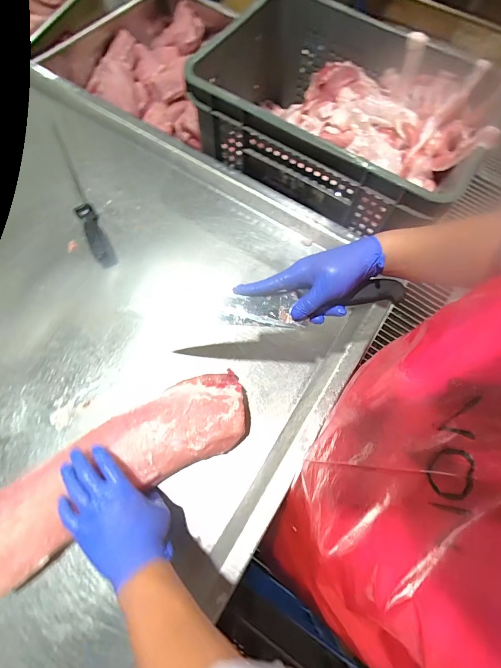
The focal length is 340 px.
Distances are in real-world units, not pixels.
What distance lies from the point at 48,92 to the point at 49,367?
61.5cm

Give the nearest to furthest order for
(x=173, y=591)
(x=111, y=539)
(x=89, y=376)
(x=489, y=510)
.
(x=489, y=510)
(x=173, y=591)
(x=111, y=539)
(x=89, y=376)

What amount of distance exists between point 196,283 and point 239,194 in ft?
0.674

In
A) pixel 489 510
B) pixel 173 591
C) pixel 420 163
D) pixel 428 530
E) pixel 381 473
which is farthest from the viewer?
pixel 420 163

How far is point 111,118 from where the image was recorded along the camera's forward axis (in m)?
0.720

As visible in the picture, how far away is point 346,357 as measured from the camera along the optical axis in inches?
22.04

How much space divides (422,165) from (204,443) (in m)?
0.658

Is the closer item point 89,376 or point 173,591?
point 173,591

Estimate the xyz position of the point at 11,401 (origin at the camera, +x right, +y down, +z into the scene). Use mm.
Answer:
(-390, 110, 554)

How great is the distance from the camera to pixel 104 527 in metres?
0.403

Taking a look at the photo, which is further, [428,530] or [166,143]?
[166,143]

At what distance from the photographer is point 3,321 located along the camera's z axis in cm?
60.1

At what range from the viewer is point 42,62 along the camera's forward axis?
1166mm

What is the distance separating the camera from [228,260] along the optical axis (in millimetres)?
645

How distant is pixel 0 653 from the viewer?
44.9 centimetres

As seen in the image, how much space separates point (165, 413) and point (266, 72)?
0.844 meters

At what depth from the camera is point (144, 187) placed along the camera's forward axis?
68.3cm

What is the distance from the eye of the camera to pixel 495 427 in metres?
0.198

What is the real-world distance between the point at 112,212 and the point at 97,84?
0.741 metres

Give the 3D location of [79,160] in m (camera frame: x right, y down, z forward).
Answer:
(-0.356, -0.360, 0.706)

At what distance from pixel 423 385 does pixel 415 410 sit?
0.069 feet

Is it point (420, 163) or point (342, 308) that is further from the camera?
point (420, 163)

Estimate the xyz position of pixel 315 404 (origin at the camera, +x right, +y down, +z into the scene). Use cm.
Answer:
(10.2, 11.1, 53.5)
